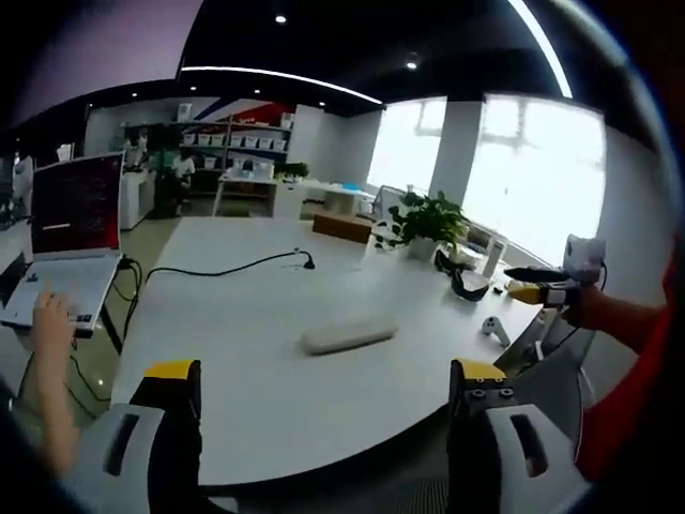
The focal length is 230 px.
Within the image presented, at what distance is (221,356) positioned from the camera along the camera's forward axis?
36.4cm

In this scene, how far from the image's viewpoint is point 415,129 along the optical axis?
11.365 ft

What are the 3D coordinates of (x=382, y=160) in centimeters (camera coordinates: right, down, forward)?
(100.2, -207.2, 436.9)

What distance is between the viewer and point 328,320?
0.543 meters

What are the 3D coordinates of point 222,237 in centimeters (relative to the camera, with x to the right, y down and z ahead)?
(-47.7, -9.2, 87.4)

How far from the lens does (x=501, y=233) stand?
2.132 metres

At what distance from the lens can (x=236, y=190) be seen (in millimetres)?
4901

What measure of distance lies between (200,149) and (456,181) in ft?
18.753

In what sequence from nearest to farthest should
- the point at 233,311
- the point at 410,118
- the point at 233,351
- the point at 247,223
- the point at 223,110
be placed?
the point at 233,351, the point at 233,311, the point at 247,223, the point at 410,118, the point at 223,110

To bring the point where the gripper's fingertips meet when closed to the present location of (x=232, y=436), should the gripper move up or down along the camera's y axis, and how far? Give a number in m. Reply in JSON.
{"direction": "down", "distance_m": 0.207}

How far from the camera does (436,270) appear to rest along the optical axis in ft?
3.395

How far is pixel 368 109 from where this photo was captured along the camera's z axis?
4768 millimetres

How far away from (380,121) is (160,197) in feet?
16.105

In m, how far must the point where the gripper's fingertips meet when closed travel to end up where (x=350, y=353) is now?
0.362

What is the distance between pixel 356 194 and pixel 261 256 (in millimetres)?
3085

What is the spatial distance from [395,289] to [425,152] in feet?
11.296

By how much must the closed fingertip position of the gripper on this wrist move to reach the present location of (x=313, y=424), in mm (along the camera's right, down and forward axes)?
(-31, 208, 160)

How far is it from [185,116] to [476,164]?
6501 millimetres

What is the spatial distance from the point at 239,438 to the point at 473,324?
0.721m

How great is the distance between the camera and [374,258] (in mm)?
1002

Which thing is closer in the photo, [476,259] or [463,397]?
[463,397]

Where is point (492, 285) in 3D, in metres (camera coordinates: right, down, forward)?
(0.861, 0.144, 1.010)

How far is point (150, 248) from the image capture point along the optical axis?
2.119 meters

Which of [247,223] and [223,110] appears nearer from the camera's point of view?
[247,223]

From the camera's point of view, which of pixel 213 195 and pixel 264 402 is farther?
pixel 213 195

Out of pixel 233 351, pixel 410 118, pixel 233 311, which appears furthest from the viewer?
pixel 410 118

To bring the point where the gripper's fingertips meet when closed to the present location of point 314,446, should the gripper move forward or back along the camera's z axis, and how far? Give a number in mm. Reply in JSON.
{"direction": "forward", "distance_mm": 123}
